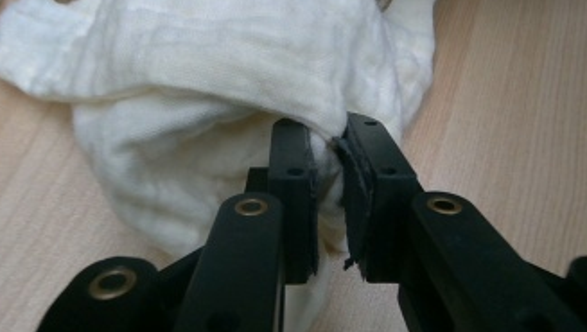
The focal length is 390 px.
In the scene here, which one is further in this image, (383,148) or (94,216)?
(94,216)

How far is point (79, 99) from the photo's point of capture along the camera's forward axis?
0.092 meters

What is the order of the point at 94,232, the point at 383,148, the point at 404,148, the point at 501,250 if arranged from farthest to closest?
the point at 404,148, the point at 94,232, the point at 383,148, the point at 501,250

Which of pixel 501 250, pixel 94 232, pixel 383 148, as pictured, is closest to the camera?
pixel 501 250

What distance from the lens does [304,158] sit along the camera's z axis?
0.076m

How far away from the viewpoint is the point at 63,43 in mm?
113

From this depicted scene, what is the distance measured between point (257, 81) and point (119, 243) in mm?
67

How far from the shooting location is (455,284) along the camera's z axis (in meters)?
0.055

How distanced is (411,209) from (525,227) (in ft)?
0.273

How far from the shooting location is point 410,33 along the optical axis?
0.143m

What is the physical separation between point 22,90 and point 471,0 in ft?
0.576

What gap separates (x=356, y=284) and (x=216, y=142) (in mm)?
60

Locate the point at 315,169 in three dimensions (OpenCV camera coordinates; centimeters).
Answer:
(0.5, 0.1, 8.3)

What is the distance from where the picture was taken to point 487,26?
160mm

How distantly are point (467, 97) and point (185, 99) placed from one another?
0.110 m

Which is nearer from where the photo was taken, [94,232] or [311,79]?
[311,79]

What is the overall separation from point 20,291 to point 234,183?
66 mm

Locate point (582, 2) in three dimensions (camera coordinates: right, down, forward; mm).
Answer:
(132, -75, 173)

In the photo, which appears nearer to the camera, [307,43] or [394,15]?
[307,43]

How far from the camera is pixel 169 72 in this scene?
0.258ft

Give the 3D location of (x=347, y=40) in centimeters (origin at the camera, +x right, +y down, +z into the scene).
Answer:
(1.2, -2.9, 8.8)

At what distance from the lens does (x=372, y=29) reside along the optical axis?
0.094 metres

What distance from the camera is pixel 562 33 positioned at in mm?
165
